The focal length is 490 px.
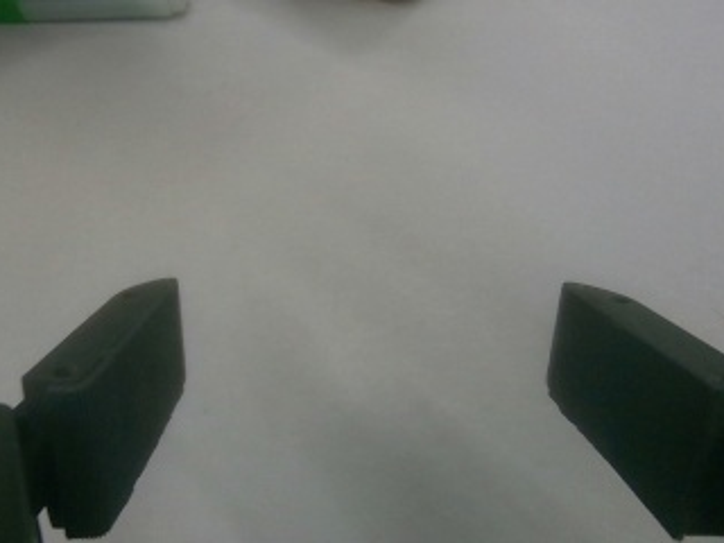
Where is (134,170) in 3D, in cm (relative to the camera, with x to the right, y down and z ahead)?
(-9.1, -4.0, 19.0)

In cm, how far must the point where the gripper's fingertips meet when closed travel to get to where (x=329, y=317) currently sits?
5.0

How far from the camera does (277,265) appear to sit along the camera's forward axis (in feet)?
0.557

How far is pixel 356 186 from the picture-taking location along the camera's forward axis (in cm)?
19.2

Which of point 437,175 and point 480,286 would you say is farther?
point 437,175

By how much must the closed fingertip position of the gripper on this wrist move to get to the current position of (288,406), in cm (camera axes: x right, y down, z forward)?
(-2.1, 3.3, 3.1)

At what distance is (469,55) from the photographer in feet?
0.789

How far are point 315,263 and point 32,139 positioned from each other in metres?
0.136

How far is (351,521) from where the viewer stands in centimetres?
12.9

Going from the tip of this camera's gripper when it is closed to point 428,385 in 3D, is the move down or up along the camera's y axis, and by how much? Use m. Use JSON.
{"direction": "down", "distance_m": 0.028}

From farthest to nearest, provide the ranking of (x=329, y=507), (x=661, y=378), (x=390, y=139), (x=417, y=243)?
(x=390, y=139), (x=417, y=243), (x=329, y=507), (x=661, y=378)

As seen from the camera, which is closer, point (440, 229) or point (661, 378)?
point (661, 378)

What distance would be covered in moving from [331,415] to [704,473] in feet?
0.305

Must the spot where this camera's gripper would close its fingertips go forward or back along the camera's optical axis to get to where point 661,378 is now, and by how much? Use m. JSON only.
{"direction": "back", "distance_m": 0.037}

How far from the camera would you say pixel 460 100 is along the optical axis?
0.223 meters

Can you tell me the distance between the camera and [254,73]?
0.225 metres

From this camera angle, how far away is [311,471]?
135mm

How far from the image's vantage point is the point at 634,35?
0.843 ft

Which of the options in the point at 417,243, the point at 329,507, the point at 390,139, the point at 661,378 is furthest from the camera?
the point at 390,139

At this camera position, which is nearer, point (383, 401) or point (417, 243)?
point (383, 401)

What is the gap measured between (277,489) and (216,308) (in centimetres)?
6.0

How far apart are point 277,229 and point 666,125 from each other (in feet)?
0.569

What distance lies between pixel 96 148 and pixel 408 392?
15.9 cm

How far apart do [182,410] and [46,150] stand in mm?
131

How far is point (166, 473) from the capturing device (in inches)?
5.17

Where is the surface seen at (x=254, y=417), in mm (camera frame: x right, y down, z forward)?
(-31, 43, 142)

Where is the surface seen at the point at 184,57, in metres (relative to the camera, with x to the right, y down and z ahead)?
(-0.086, -0.103, 0.230)
